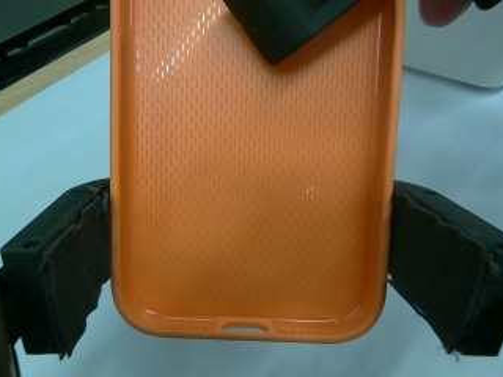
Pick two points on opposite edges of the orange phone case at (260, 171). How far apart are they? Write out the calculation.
Actual span ≈ 6.9 cm
Edges: (112, 171), (392, 171)
Apparent span = 392 - 112 = 280 px
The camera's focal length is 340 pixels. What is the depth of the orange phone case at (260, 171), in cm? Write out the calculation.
Depth = focal length · actual span / apparent span = 340 · 6.9 / 280 = 8.4 cm
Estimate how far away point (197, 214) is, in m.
0.091
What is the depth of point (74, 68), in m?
0.432
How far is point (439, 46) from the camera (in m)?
0.255
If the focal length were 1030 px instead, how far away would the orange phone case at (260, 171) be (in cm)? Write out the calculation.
Depth = focal length · actual span / apparent span = 1030 · 6.9 / 280 = 25.4 cm
